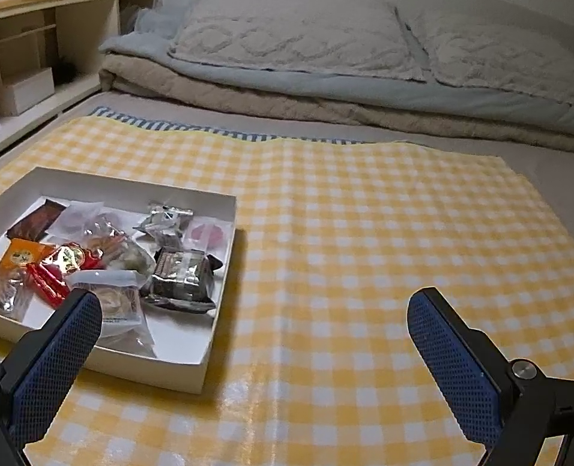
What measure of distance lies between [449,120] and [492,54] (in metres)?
0.302

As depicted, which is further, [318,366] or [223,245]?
[223,245]

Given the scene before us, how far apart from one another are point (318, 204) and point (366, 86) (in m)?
0.474

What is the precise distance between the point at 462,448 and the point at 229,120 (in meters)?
0.781

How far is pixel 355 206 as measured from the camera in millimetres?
553

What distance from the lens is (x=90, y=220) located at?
440 mm

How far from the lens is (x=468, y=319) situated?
0.381 meters

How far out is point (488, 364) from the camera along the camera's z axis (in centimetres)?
7.4

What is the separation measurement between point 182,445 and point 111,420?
0.060 meters

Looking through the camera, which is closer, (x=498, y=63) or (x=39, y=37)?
(x=39, y=37)

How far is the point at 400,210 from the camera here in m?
0.552

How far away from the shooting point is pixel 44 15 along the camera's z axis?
0.773m

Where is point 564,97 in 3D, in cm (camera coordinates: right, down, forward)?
(88.7, -38.2, 86.9)

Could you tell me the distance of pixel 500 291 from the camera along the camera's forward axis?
41.8 centimetres

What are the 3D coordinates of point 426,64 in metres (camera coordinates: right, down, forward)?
(0.407, -0.462, 0.925)

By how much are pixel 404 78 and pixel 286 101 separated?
32.3 centimetres

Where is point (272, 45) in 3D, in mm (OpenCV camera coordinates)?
(-31, -491, 894)

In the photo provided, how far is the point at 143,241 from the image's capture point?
44.4 cm

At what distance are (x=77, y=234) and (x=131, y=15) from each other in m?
0.929

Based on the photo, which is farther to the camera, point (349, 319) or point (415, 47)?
point (415, 47)

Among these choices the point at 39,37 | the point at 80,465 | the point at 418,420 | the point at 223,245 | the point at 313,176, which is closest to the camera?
the point at 80,465

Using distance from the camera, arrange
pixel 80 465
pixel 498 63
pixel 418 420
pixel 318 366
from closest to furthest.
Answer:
1. pixel 80 465
2. pixel 418 420
3. pixel 318 366
4. pixel 498 63

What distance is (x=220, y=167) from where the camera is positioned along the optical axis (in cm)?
62.2
